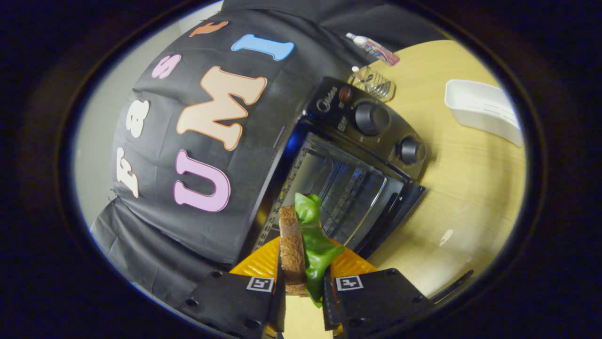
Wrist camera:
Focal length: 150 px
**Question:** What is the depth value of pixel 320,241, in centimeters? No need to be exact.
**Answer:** 11 cm

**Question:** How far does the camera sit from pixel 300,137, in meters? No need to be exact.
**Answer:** 0.13 m

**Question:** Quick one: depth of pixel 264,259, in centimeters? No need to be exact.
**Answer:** 9 cm

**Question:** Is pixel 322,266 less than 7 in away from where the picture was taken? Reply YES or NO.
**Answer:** YES

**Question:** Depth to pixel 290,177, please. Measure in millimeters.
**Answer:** 140 mm

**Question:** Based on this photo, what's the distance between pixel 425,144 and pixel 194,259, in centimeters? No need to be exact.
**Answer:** 122 cm

